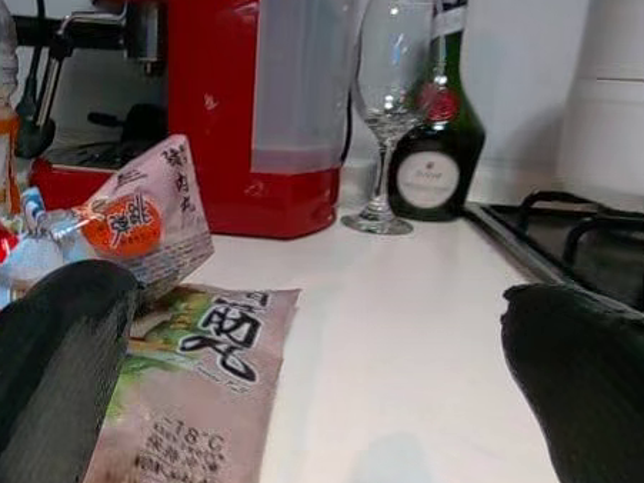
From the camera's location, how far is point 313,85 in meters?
0.43

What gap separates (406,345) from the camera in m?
0.29

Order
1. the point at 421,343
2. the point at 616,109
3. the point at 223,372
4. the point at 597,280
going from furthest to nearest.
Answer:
the point at 616,109, the point at 597,280, the point at 421,343, the point at 223,372

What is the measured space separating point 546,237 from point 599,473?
0.43m

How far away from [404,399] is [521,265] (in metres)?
0.25

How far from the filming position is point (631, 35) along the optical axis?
1.428 ft

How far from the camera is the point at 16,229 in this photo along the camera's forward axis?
170 millimetres

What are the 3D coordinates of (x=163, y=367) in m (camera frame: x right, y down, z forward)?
(-0.052, 0.041, 0.186)

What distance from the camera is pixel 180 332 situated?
21.5 centimetres

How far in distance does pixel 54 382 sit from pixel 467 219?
54.7 centimetres

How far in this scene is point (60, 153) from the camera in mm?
477

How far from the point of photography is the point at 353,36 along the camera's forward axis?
1.511 feet

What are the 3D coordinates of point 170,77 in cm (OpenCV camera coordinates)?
(-11.3, -12.2, 42.2)

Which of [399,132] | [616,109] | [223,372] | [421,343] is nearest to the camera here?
[223,372]

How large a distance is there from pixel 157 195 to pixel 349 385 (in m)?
0.11

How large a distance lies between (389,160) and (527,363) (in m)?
0.43

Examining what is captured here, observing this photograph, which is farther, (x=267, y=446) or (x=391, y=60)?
(x=391, y=60)

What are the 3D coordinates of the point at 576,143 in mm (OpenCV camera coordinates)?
(206, -80, 486)

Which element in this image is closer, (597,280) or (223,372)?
(223,372)

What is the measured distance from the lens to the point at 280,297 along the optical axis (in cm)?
28.1

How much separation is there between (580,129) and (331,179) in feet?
0.67

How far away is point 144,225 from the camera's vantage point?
21.2 centimetres

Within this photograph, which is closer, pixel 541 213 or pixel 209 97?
pixel 209 97
